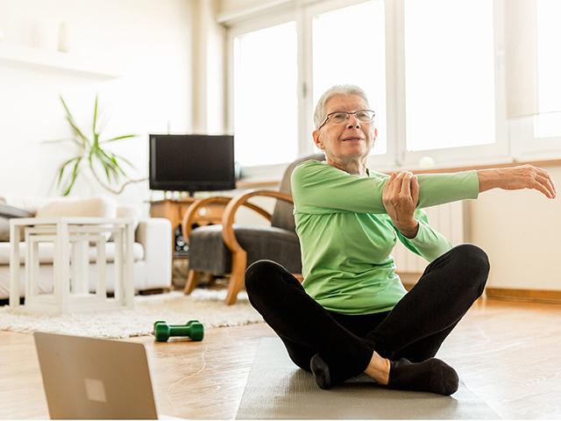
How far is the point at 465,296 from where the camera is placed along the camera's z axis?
71.4 inches

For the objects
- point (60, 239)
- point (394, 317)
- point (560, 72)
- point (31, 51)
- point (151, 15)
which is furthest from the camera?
point (151, 15)

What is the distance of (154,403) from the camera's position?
1067 mm

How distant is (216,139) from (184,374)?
3732mm

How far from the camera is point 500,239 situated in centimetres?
467

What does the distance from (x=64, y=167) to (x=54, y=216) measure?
97 cm

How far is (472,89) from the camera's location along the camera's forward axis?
193 inches

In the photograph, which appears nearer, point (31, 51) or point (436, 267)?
point (436, 267)

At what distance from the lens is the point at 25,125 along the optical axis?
5429mm

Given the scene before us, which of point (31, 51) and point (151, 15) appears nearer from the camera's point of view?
point (31, 51)

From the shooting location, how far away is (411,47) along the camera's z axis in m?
5.22

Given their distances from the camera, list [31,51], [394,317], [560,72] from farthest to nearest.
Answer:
[31,51], [560,72], [394,317]

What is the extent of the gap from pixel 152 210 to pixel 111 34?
4.85ft

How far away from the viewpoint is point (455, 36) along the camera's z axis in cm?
499

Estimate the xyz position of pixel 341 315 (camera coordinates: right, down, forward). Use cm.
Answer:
(15, 26, 190)

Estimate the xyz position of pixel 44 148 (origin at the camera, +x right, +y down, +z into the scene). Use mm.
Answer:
(-1741, -455, 5534)

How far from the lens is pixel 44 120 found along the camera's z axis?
5530mm

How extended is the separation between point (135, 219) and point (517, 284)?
93.0 inches

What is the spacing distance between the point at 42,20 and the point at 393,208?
447 centimetres

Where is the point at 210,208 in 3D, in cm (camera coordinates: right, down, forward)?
(-50, -2, 537)

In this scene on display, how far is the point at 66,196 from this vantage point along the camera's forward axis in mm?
5573

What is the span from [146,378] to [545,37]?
13.2 feet
